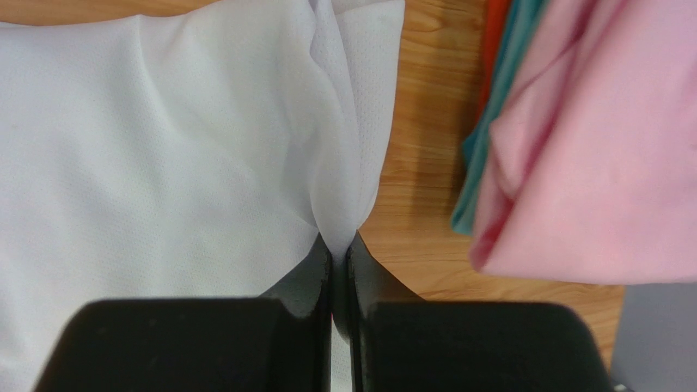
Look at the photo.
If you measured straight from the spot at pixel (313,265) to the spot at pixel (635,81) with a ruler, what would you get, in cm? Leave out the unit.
19.3
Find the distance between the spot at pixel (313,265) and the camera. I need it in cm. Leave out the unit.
10.4
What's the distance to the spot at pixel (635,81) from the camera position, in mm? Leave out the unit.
179
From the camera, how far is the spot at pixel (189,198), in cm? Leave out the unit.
18.1
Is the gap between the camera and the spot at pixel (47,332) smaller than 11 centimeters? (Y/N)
N
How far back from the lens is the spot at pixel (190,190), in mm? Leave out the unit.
181
